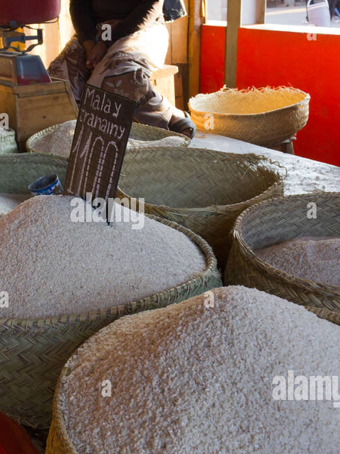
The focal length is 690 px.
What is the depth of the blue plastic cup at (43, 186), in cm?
126.5
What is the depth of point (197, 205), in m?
1.51
